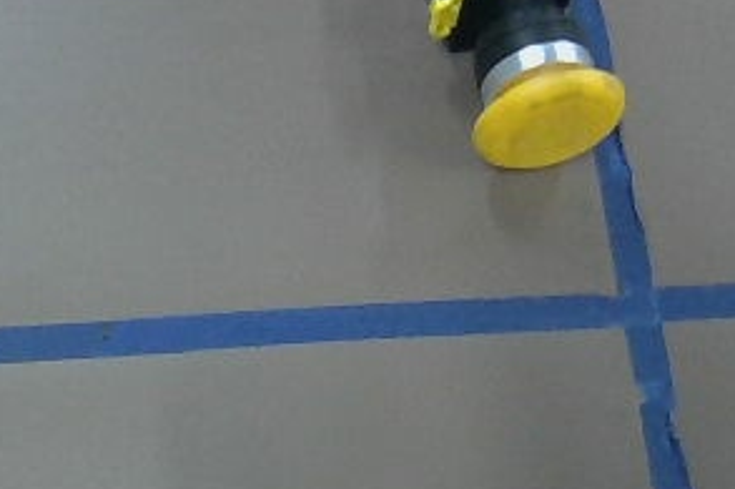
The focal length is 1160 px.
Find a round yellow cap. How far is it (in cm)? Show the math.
Pixel: (555, 111)
Opposite edges: (479, 150), (618, 80)
Apparent size = sqrt((618 - 479)^2 + (150 - 80)^2) = 156 px
True size ≈ 3.7 cm
Depth = focal length * true size / apparent size = 1160 * 3.7 / 156 = 27.5 cm
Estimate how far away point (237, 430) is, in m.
0.288
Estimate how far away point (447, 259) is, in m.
0.303
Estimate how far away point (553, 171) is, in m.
0.311
